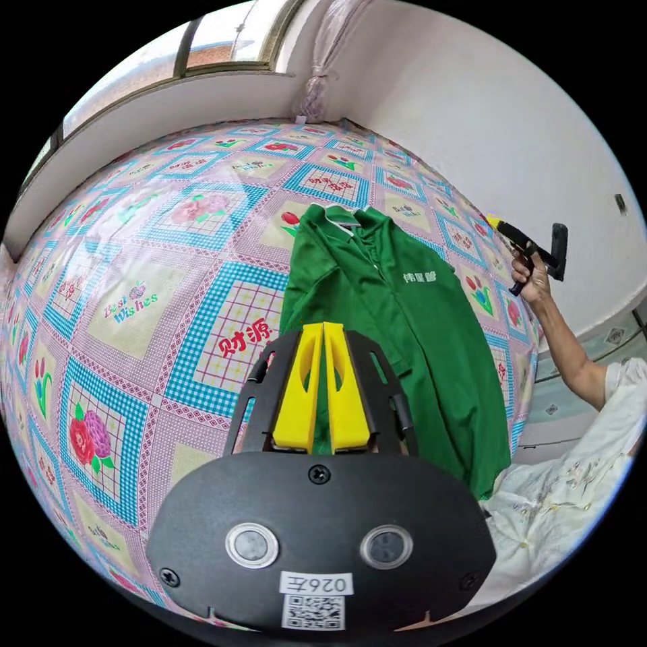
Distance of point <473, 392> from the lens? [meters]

0.322

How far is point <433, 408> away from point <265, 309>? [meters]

0.335

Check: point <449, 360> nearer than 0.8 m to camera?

yes

